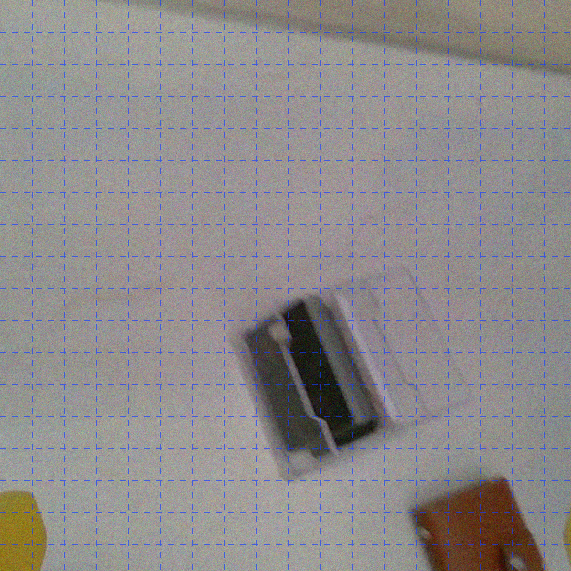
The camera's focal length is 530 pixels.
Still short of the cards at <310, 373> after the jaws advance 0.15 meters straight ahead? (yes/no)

yes

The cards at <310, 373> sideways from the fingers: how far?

0.007 meters right

